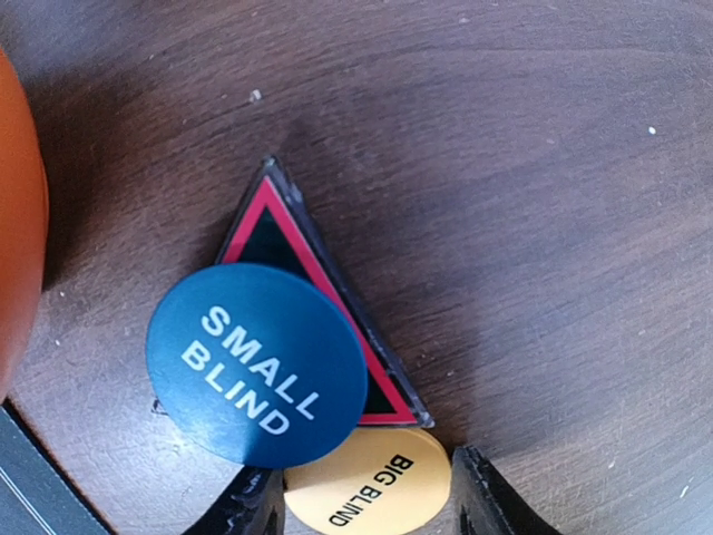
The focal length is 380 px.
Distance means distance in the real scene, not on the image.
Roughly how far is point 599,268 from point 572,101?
4.2cm

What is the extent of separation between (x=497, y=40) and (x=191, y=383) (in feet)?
0.332

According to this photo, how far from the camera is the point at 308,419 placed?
74 millimetres

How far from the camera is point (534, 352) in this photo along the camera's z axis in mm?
88

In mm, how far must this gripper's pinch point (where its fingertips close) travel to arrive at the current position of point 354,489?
7

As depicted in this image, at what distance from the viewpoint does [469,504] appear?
71 mm

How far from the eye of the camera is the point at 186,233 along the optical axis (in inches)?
3.15

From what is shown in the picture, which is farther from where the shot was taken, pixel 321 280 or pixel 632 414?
pixel 632 414

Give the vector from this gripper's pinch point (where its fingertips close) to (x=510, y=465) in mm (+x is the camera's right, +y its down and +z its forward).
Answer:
(43, 5, 4)

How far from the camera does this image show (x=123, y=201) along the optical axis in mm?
78

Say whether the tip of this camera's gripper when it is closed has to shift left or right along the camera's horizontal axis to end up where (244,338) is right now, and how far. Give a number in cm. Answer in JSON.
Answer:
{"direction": "left", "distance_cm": 2.4}

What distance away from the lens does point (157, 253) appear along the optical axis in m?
0.081

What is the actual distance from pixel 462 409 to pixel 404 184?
5.8 cm

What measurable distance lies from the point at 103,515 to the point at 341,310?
137mm

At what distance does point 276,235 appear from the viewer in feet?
0.230

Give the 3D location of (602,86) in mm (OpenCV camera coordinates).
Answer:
(59, -44, 73)

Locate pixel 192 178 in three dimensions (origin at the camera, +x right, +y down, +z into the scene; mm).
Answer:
(-38, -19, 77)

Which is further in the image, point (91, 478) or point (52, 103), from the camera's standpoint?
point (91, 478)

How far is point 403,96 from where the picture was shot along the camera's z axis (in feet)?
0.244

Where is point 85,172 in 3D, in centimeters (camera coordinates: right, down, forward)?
(-7.0, -2.3, 7.6)

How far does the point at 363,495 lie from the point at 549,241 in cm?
8.0

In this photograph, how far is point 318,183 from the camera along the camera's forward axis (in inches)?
3.08

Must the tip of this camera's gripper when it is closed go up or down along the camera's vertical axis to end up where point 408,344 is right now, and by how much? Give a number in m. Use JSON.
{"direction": "up", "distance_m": 0.036}

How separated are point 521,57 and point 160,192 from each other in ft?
0.291
